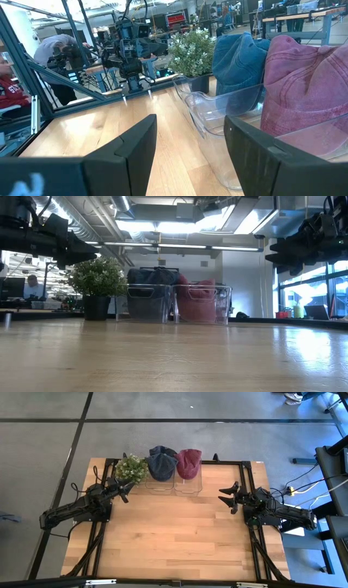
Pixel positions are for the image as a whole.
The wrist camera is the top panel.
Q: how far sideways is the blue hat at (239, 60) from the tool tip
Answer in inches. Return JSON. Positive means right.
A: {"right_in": 5.0}
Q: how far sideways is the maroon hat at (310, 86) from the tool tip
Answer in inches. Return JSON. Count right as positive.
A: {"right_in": 8.0}
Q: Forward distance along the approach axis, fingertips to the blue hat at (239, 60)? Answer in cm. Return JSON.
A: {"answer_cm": 27.6}
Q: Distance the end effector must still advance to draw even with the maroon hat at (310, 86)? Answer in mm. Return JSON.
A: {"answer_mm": 164}
